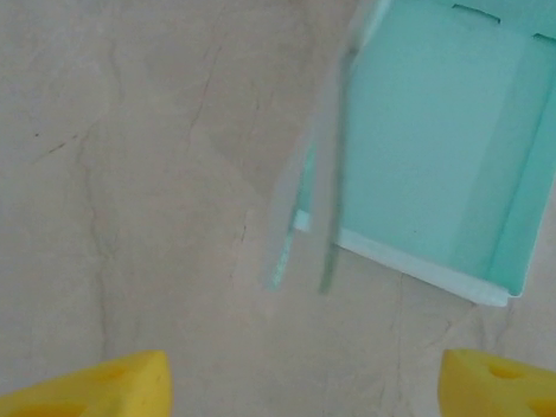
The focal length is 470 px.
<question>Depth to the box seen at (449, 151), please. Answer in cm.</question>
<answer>23.0 cm</answer>
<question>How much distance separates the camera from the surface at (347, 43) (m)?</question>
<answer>0.251 m</answer>
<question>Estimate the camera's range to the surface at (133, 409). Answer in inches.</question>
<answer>3.0 in</answer>
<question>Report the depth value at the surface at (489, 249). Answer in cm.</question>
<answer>21.8 cm</answer>
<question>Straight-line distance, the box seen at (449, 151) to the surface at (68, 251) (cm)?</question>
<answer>20.2 cm</answer>
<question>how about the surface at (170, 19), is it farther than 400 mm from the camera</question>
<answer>No</answer>
